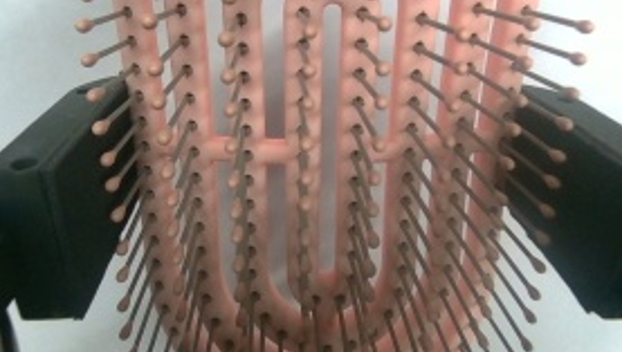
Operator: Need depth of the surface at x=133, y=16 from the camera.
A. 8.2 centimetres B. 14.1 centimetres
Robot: A
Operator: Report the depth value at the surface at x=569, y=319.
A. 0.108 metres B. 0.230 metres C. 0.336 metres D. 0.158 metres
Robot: D
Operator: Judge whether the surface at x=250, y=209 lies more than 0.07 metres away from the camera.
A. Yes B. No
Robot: A
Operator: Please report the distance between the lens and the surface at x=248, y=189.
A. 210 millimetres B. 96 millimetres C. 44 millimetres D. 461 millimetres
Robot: B
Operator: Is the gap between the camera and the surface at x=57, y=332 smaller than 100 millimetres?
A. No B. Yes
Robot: A
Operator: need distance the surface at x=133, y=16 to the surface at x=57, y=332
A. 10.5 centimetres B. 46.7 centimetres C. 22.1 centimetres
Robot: A
